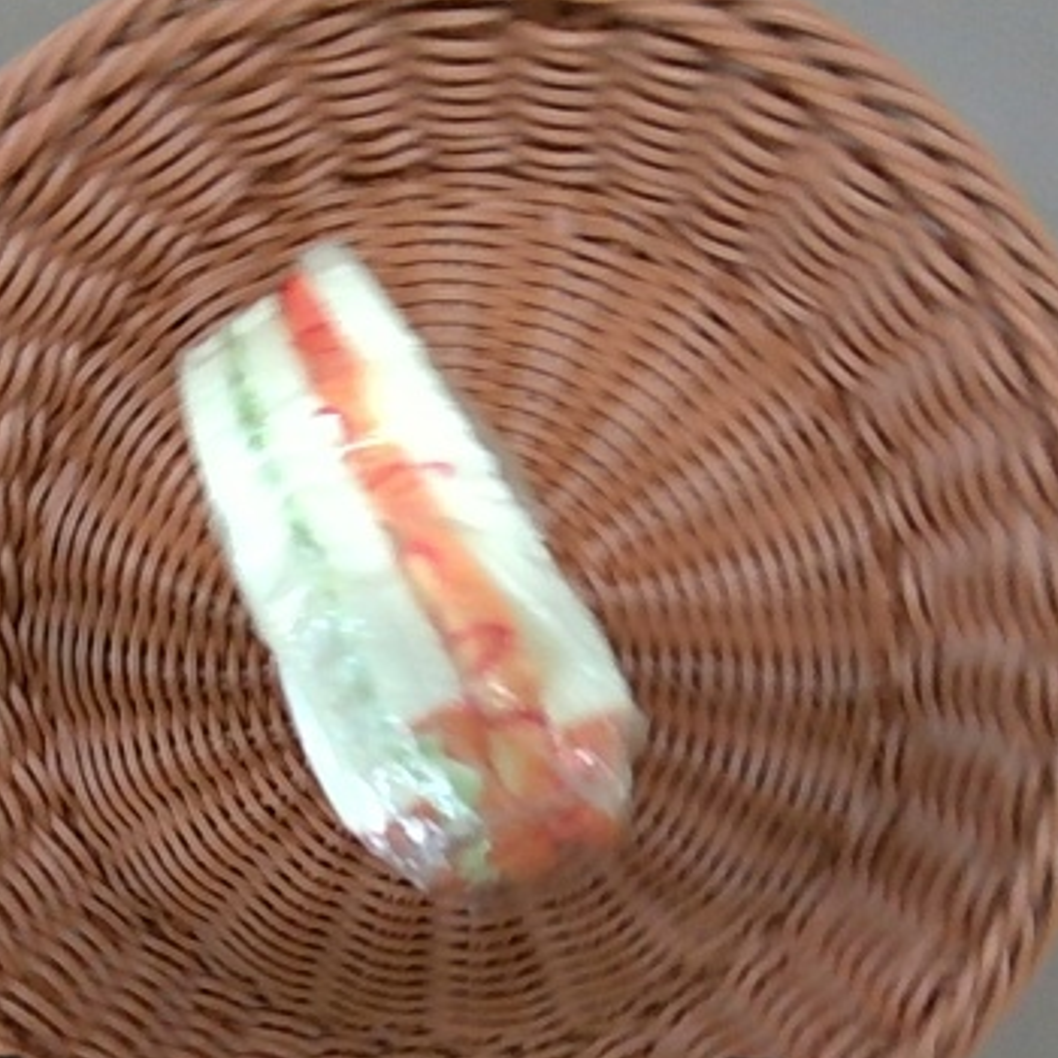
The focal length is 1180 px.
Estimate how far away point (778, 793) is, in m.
0.287
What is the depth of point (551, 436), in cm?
27.8
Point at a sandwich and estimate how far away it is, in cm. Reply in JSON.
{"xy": [403, 612], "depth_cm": 22.0}
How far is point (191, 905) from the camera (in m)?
0.297
